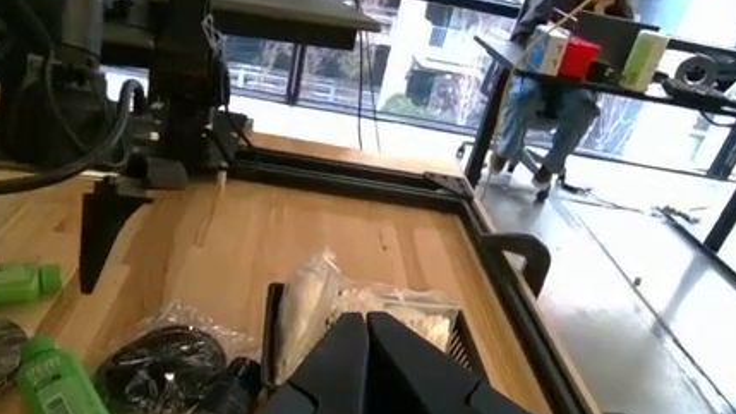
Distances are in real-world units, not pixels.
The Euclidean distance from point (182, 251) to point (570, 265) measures 2.35 m.
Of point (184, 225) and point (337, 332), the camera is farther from point (184, 225).
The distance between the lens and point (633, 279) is 2.62 m.
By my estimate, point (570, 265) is 2.60 m from the camera.
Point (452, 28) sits 3.51 m from the camera.
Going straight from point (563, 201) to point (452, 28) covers 1.24 m.
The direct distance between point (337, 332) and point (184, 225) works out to 0.52 m.
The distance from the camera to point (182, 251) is 0.53 m.
